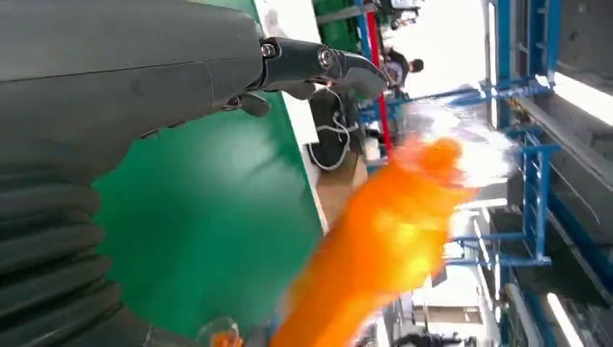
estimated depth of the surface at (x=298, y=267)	32 in
